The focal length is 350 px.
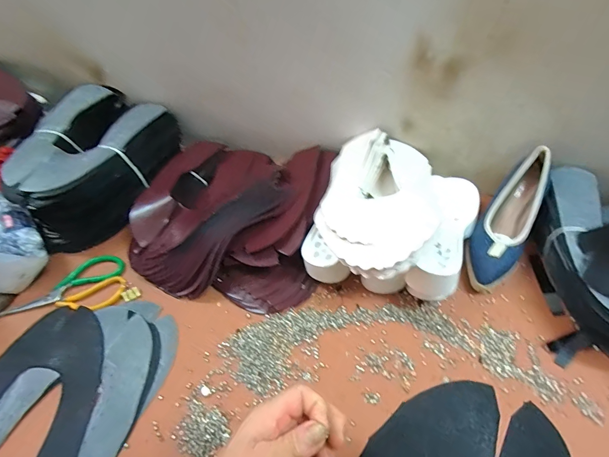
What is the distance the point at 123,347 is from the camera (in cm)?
51.7

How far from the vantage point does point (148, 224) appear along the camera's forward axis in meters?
0.595

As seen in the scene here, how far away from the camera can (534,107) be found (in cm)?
53.5

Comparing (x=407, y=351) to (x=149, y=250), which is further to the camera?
(x=149, y=250)

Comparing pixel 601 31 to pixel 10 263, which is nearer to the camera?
pixel 601 31

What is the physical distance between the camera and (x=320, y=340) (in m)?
0.522

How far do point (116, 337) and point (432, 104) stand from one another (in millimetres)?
614

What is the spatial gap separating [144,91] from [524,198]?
0.794 metres

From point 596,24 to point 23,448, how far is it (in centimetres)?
93.0

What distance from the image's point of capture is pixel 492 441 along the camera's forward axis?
269mm

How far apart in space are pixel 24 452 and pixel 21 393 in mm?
75

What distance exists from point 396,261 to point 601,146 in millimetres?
394

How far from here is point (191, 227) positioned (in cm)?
56.0

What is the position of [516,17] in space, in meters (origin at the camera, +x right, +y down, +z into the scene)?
(0.279, -0.277, 0.459)

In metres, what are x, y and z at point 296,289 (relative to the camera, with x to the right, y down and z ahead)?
(-0.014, 0.099, 0.570)

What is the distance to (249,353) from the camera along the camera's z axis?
515 mm

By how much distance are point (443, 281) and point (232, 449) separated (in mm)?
352

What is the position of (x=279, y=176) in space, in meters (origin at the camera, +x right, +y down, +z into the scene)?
(-0.046, -0.095, 0.639)

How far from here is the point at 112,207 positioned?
0.622 m

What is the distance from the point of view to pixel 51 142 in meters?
0.611
